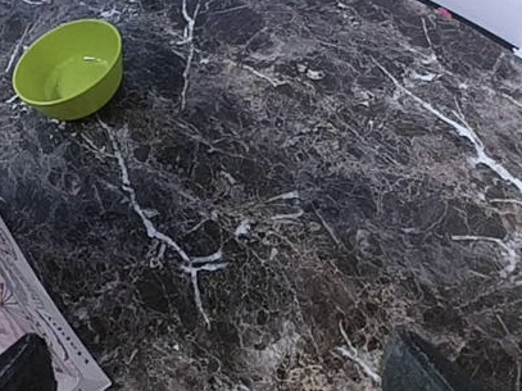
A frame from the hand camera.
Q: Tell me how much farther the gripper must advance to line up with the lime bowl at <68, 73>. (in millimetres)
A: 360 mm.
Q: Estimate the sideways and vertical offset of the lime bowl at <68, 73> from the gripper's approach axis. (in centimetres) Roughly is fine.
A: Left by 16 cm and down by 4 cm.
